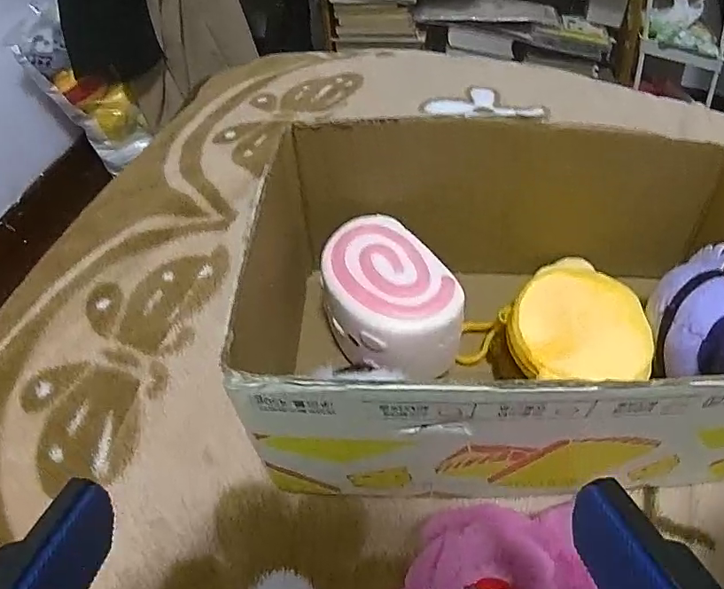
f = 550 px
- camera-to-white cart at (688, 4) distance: 907 millimetres
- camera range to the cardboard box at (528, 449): 194 millimetres
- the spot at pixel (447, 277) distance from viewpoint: 255 millimetres
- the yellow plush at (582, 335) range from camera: 248 millimetres
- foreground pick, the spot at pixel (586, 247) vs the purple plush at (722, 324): the purple plush at (722, 324)
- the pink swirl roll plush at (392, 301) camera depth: 246 millimetres
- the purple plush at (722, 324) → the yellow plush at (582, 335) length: 71 millimetres
